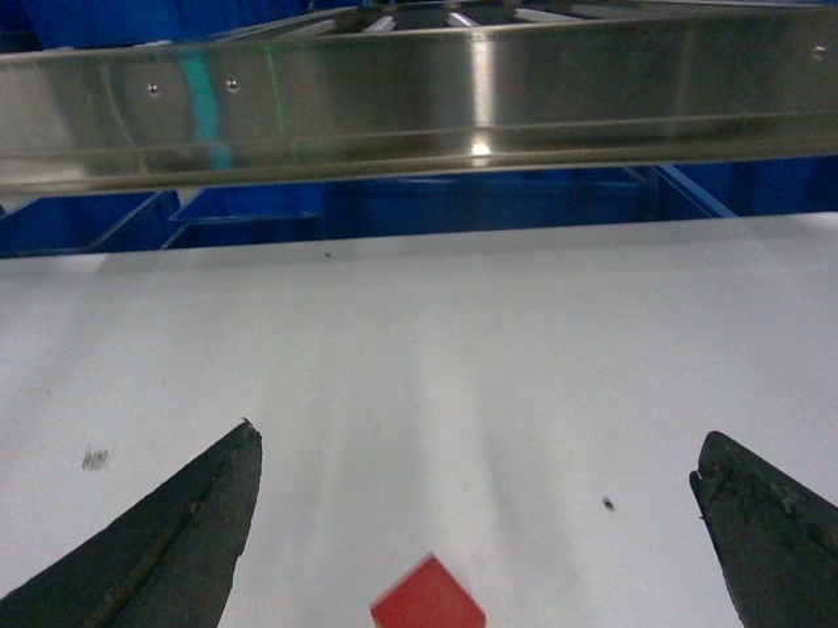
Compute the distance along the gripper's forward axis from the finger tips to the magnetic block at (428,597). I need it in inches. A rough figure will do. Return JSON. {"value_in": 2}
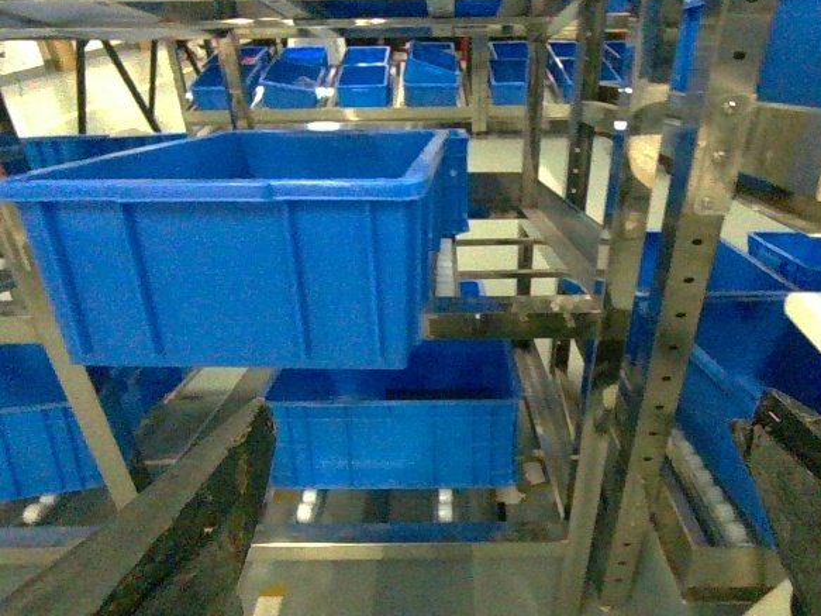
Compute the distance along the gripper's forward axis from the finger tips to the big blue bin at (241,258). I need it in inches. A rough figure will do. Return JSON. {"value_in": 13}
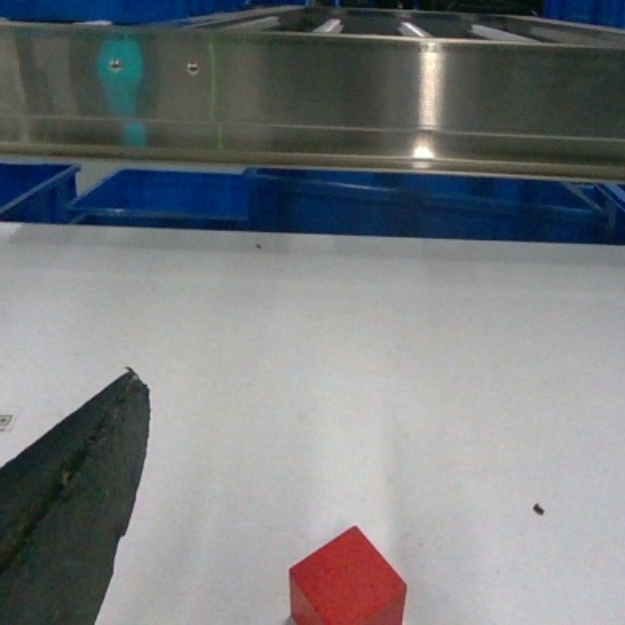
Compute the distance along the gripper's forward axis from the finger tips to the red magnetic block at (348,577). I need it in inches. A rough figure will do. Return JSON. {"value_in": 3}
